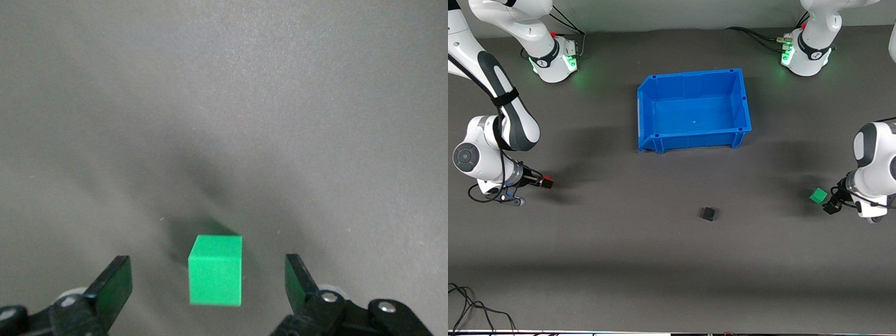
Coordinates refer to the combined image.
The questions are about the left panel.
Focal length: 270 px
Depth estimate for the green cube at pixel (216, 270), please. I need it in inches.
6.9in
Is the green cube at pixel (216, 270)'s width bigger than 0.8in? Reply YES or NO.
YES
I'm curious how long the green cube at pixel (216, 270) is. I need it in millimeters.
50mm
